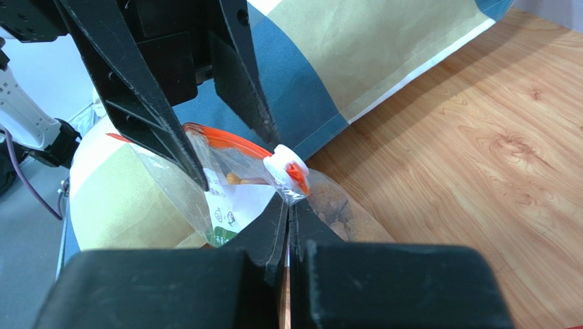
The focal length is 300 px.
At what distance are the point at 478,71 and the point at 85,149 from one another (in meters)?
0.546

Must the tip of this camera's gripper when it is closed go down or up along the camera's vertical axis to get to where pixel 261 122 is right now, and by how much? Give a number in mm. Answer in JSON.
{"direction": "up", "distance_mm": 42}

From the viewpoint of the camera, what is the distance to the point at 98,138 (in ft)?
1.373

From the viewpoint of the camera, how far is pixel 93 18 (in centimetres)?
13.1

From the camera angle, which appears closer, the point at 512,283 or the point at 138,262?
the point at 138,262

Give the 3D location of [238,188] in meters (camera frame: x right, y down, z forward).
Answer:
(-0.029, 0.015, 0.172)

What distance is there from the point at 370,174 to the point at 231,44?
0.847 feet

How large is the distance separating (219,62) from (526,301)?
1.026 ft

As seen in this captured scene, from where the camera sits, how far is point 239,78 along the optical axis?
180 mm

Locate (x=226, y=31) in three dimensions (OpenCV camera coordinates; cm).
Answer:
(-3.5, -7.5, 16.8)

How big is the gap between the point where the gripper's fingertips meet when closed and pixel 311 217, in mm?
44

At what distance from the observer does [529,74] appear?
1.121 feet

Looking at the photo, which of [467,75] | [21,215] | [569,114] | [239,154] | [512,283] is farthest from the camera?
[21,215]

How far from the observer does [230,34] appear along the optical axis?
167 millimetres

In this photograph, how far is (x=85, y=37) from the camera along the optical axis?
5.70 inches

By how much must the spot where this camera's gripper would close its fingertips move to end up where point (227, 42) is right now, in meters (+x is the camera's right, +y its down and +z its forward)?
(-0.035, -0.088, 0.023)

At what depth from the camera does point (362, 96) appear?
0.347 meters

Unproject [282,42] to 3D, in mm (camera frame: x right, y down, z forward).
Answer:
(-6, -134, 332)

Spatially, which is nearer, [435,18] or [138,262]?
[138,262]

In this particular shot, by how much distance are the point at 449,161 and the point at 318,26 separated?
0.213m

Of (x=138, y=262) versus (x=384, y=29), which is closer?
(x=138, y=262)

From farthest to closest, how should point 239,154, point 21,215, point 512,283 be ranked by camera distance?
point 21,215 > point 512,283 > point 239,154

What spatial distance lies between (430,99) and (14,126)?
665 millimetres

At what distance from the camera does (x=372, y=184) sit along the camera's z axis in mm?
364

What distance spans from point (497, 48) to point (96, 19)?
440 mm

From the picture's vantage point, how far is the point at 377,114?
1.344 ft

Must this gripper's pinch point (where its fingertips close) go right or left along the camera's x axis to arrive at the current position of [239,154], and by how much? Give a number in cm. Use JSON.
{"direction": "left", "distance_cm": 2.7}
